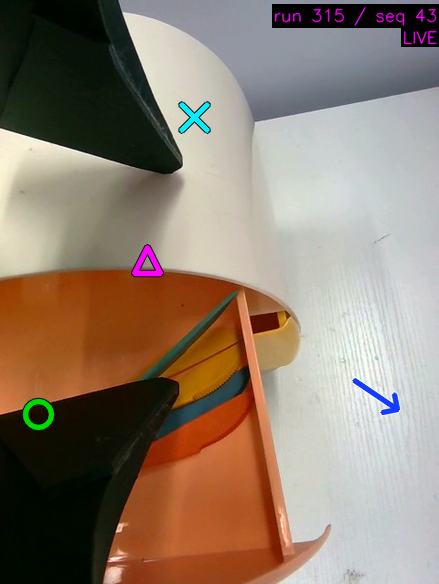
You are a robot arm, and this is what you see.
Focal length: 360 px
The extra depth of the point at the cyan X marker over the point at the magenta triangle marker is four centimetres.
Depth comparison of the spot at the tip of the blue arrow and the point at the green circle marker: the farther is the spot at the tip of the blue arrow.
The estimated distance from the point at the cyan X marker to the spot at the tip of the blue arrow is twenty-eight centimetres.
